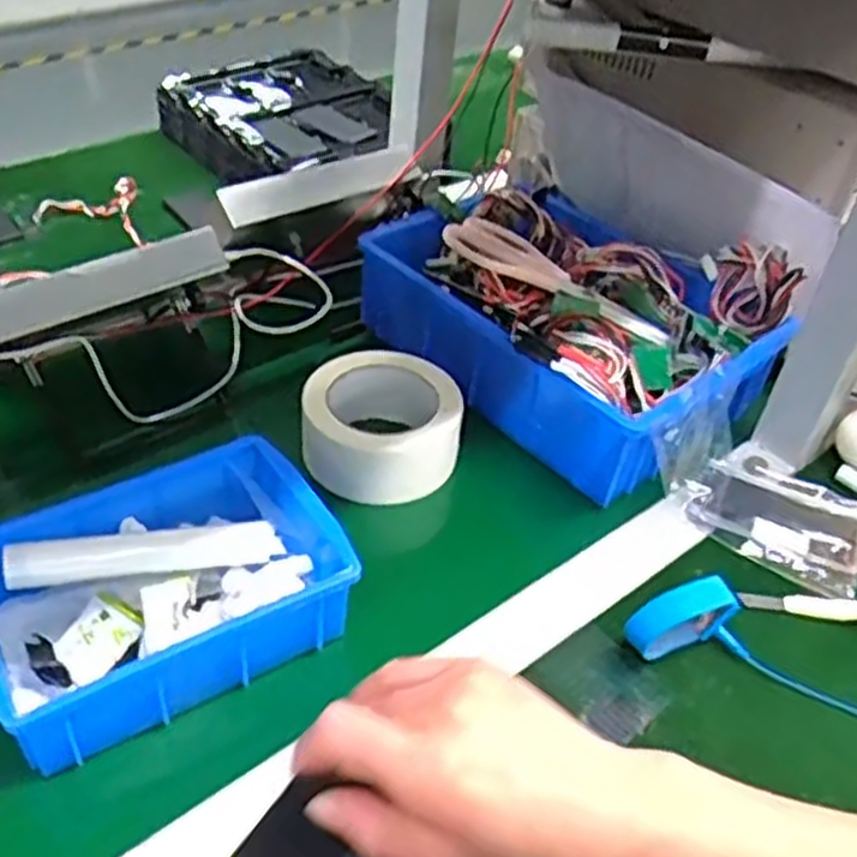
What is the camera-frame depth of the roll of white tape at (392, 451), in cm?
64.2
